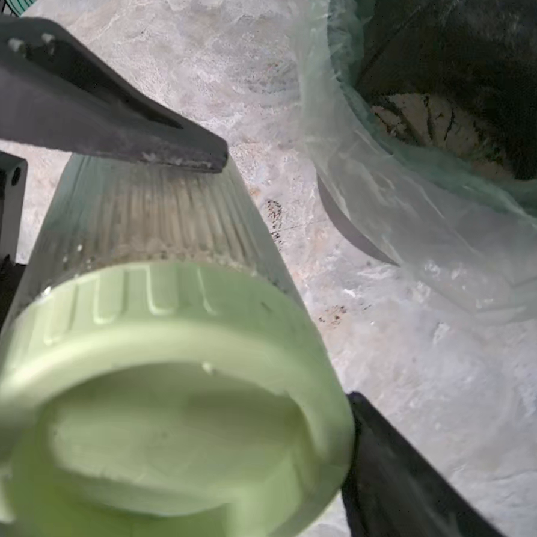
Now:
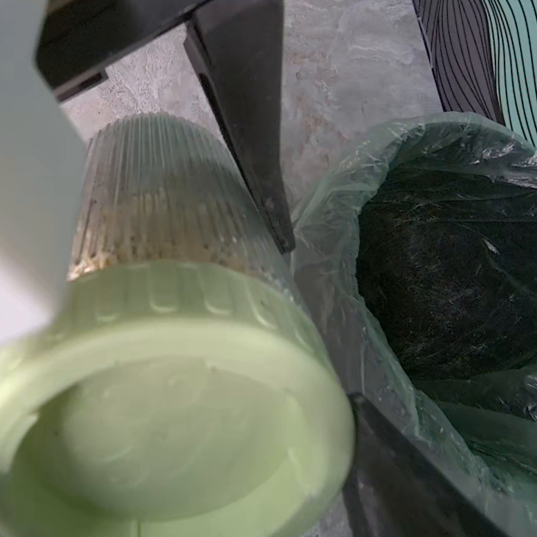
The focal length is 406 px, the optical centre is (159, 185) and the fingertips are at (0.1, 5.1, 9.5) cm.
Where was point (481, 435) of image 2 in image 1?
out of view
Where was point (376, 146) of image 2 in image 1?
[322, 1]
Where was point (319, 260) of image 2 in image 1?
[334, 148]
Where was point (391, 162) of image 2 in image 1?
out of view
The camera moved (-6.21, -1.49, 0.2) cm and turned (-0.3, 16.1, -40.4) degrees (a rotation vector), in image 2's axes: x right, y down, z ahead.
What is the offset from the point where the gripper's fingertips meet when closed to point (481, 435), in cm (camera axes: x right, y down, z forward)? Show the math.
Match in image 1: out of view, so can't triangulate
Depth ~ 25.0 cm
Right of the camera ~ 19.9 cm
Down from the camera ~ 14.4 cm
Offset = (right, down, depth) - fingertips = (19.9, 14.4, 25.0) - (0.1, 5.1, 9.5) = (19.8, 9.3, 15.5) cm
Between the fingers? no
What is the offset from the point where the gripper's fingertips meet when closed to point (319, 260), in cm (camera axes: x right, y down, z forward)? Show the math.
Match in image 1: (334, 148)
Lens distortion: small
With the camera's turn undone = (334, 148) rotated by (0.3, -16.1, 40.4) degrees = (203, 225)
Parallax in x = 203 - 319 = -116 px
Pixels from centre = 203 - 159 = 44 px
Depth = (focal length * move right - pixels from centre * move ahead) / parallax = (406 * (-6.21) - 44 * 0.2) / (-116) = (-2521.26 - 8.8) / (-116) = -2530.06 / (-116) = 21.8 cm
Right of the camera ~ 8.5 cm
Down from the camera ~ 3.8 cm
Offset = (right, down, depth) - fingertips = (8.5, 3.8, 21.8) - (0.1, 5.1, 9.5) = (8.4, -1.3, 12.3) cm
Between the fingers? no
